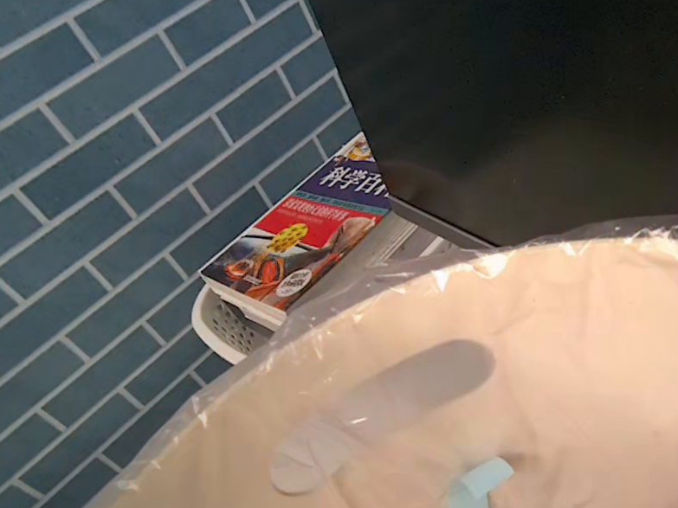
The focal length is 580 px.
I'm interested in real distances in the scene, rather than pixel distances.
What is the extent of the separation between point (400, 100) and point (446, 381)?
17.8 cm

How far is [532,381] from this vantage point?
0.677 feet

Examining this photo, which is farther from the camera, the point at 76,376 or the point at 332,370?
the point at 76,376

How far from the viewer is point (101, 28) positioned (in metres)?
0.623

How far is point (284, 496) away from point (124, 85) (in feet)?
1.688

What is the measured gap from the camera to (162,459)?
19.1cm

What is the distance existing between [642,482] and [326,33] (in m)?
0.285

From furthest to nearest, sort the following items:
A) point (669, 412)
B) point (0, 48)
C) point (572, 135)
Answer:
point (0, 48), point (572, 135), point (669, 412)

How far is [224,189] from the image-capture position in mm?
715

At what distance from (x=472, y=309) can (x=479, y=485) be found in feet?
0.287

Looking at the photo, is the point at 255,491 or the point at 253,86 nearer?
the point at 255,491

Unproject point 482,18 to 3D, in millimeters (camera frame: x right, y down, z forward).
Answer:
(62, -91, 251)

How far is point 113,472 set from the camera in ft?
2.386

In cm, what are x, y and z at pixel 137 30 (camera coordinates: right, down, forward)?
(-17.3, -18.6, 63.8)

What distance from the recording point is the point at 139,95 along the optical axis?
65.2 cm

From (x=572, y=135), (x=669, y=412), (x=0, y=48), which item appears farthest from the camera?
(x=0, y=48)

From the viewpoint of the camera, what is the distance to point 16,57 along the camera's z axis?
59.7cm

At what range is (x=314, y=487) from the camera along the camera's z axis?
217 mm

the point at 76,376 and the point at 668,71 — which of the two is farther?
the point at 76,376

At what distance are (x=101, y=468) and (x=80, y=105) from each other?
0.363 meters

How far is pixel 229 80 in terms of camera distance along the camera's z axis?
0.690 meters

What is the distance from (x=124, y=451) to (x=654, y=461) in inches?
25.73

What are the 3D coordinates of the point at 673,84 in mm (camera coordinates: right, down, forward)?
(114, -55, 187)
